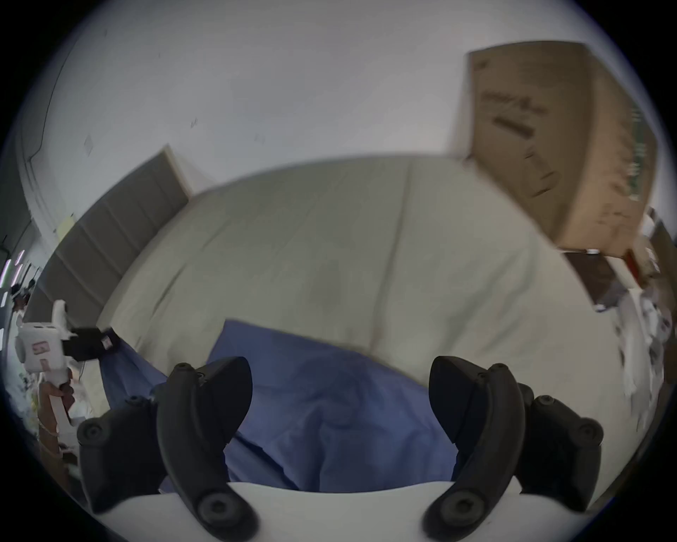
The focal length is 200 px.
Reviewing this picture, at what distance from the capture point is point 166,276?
417mm

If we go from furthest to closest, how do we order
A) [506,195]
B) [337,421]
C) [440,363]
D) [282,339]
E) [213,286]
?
[506,195] > [213,286] > [282,339] > [337,421] > [440,363]

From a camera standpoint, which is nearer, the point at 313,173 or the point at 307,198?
the point at 307,198

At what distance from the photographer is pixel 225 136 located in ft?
2.321

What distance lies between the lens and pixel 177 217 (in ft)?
2.423

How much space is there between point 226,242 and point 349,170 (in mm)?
450

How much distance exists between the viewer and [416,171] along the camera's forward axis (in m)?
0.555

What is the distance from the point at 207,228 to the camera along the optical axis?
0.538 m

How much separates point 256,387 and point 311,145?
0.864 metres

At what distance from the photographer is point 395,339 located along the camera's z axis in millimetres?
230

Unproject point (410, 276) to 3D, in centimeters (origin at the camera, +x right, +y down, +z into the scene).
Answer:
(10.9, 0.8, 29.0)

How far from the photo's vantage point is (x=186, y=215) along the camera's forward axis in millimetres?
708

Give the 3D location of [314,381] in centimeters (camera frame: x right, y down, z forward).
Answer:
(-2.8, 12.9, 21.2)

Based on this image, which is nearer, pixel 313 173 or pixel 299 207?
pixel 299 207

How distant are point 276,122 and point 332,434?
979 millimetres

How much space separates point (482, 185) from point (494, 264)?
0.353 meters

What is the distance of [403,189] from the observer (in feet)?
1.577

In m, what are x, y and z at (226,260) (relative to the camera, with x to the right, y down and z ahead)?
(-0.248, -0.023, 0.400)

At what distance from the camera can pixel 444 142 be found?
25.43 inches

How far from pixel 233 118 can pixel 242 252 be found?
0.728 m

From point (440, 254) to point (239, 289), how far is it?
35.7cm

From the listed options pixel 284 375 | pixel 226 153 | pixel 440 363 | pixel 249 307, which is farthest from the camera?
pixel 226 153

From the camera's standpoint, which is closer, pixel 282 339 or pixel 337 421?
pixel 337 421
